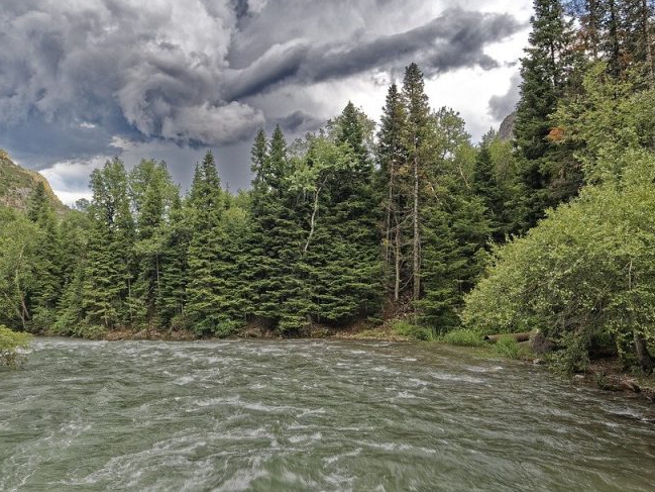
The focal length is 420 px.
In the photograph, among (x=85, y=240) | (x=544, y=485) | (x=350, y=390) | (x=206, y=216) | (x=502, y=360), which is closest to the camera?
(x=544, y=485)

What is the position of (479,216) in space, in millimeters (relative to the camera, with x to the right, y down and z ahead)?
(12338, -2414, 36197)

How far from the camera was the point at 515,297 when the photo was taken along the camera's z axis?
42.9 feet

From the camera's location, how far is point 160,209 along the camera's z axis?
169 ft

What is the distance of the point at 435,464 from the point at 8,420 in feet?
37.6

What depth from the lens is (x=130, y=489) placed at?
721 centimetres

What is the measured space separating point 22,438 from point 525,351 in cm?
2388

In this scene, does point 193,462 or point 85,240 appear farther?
point 85,240

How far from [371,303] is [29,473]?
111ft

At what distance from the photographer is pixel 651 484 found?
327 inches

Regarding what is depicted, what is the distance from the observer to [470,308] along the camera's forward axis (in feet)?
54.8

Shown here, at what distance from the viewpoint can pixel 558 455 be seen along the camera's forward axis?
31.8 feet

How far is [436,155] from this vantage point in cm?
3991

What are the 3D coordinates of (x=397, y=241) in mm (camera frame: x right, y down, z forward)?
(6118, -365, 39245)

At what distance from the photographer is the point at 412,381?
17323 mm

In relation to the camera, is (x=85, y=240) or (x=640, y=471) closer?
(x=640, y=471)

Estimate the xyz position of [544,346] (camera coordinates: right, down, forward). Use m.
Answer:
(11.33, 5.31, 23.52)

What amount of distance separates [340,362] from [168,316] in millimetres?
30046

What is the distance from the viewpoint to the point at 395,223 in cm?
4397

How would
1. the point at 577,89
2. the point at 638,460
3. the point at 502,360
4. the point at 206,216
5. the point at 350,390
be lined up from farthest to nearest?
1. the point at 206,216
2. the point at 577,89
3. the point at 502,360
4. the point at 350,390
5. the point at 638,460

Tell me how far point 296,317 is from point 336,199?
1314cm

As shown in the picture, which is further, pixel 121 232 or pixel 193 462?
pixel 121 232

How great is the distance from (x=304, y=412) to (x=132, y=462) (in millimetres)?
5314
